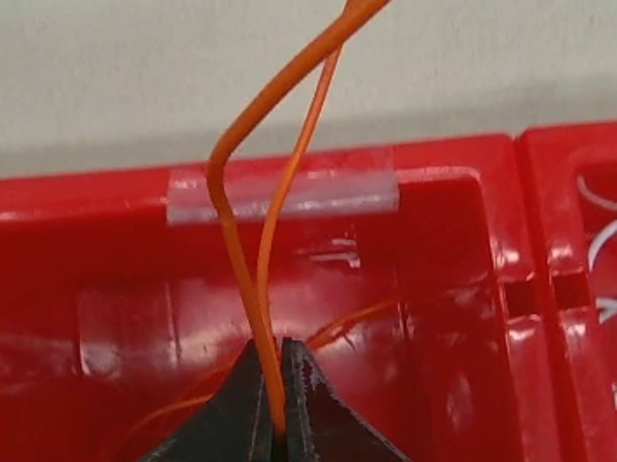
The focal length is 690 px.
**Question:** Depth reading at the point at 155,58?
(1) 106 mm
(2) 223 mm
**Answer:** 2

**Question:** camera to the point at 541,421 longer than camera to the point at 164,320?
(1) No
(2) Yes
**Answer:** 1

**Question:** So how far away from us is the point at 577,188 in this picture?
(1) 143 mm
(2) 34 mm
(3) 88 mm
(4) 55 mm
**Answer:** 1

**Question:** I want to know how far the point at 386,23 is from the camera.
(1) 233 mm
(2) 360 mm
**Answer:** 1

